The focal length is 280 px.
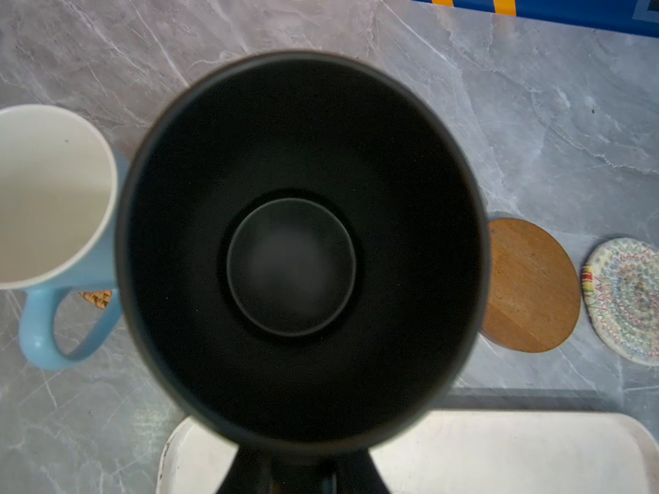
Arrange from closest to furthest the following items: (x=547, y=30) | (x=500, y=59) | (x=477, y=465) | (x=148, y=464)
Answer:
(x=148, y=464) → (x=477, y=465) → (x=500, y=59) → (x=547, y=30)

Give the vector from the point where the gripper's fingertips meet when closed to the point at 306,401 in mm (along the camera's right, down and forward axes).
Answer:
(3, -6, -11)

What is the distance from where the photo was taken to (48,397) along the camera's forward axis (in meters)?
0.18

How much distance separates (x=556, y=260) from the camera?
270mm

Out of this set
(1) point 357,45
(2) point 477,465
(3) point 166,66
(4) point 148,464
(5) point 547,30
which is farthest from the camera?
(5) point 547,30

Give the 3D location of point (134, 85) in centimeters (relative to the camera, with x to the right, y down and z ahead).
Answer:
(-18.6, -14.5, 24.3)

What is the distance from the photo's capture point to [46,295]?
0.376ft

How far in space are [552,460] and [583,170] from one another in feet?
0.84

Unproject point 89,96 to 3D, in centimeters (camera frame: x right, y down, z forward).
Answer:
(-22.4, -13.1, 23.3)

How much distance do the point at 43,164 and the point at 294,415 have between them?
19.0 centimetres

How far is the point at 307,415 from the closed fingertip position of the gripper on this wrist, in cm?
2.1

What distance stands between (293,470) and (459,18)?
42.5cm

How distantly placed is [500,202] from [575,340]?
130 millimetres

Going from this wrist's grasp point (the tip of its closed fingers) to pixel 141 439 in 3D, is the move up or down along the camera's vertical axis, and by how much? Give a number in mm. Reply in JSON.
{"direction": "down", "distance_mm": 83}

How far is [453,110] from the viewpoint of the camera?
300mm

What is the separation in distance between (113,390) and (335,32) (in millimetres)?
373

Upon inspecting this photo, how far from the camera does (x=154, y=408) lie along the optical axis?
19.6cm

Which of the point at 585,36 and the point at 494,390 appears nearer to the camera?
the point at 494,390

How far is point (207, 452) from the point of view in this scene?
0.639ft

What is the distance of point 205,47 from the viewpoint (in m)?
0.27

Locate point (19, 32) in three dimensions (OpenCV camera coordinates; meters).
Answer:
(-0.298, -0.193, 0.233)

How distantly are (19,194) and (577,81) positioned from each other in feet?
1.69

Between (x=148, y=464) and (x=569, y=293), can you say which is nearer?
(x=148, y=464)

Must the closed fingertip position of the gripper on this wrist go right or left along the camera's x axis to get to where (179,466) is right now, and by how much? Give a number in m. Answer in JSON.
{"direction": "left", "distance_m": 0.097}

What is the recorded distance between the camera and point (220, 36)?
27.0 cm

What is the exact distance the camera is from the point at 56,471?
0.18m

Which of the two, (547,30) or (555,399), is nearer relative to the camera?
(555,399)
